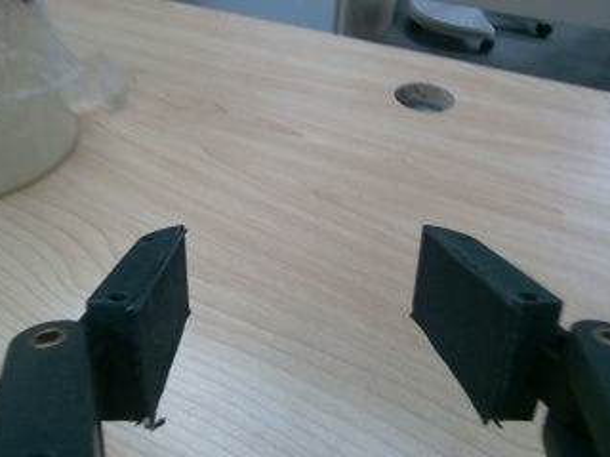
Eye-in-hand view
Find the distance between the point at <231, 183> and the camera. Reply in plain English.
The z-distance from the camera to the point at <231, 183> is 272 millimeters.
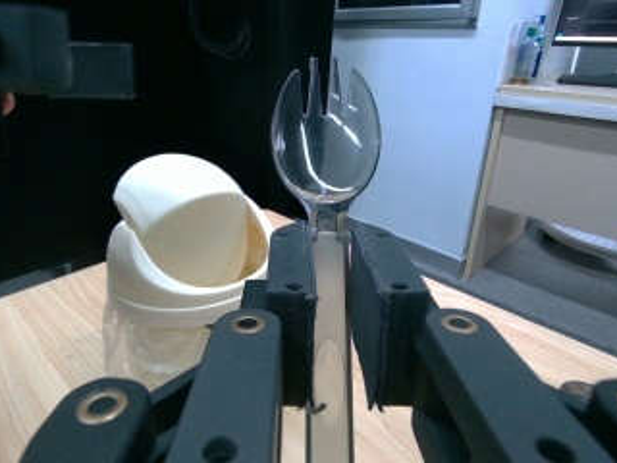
Find the distance between the point at <438, 72> and the camera. Reply in plain English.
The z-distance from the camera to the point at <438, 72> is 1489 millimeters.
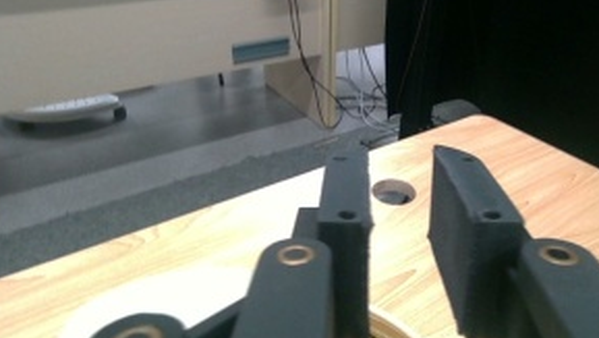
Find the distance between the point at <521, 79> and the camera. Reply in plain English.
The z-distance from the camera to the point at <521, 79> is 1437 millimeters.
